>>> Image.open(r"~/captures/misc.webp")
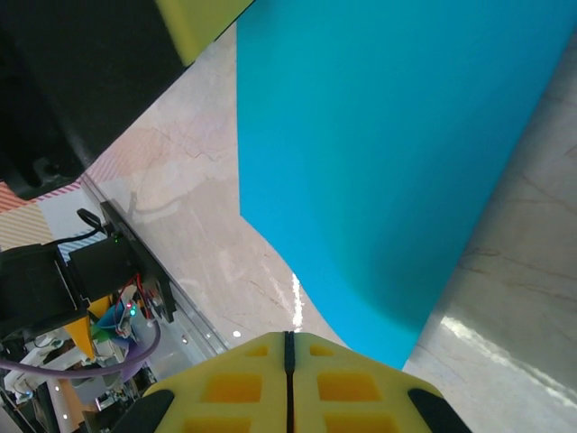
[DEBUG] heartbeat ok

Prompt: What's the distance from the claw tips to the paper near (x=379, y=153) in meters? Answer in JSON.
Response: {"result_m": 0.056}

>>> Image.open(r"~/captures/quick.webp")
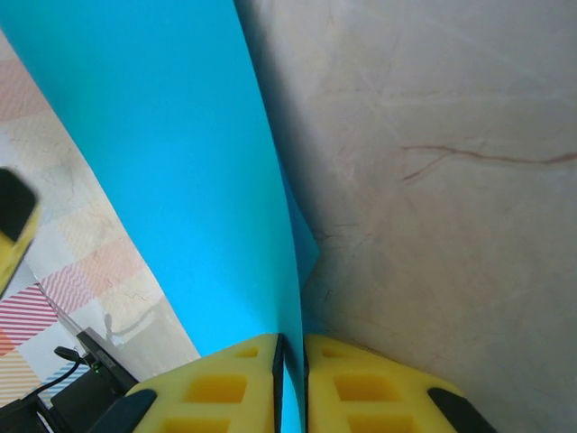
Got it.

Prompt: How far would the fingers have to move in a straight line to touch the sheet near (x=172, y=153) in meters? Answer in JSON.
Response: {"result_m": 0.061}

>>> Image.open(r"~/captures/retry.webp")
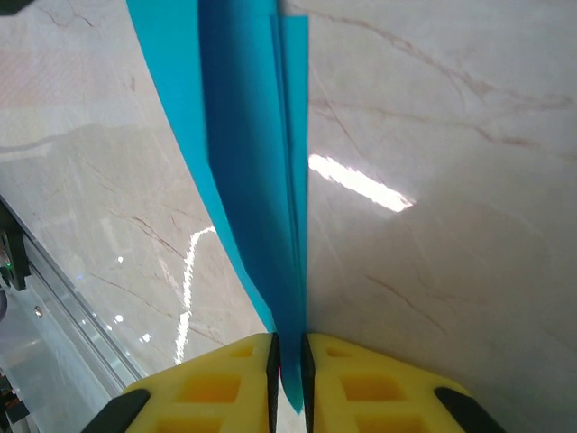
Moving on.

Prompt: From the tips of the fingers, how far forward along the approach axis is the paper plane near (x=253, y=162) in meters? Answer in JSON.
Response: {"result_m": 0.010}

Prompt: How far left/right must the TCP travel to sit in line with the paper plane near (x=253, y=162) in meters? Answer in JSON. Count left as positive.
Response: {"left_m": 0.008}

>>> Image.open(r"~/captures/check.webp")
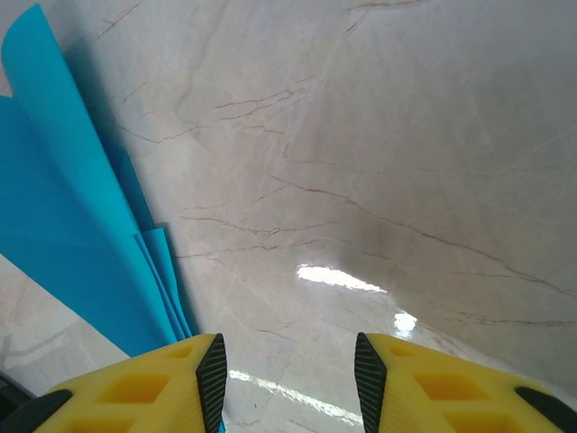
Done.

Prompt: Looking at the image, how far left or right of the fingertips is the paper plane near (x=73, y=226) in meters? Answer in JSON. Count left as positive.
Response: {"left_m": 0.101}

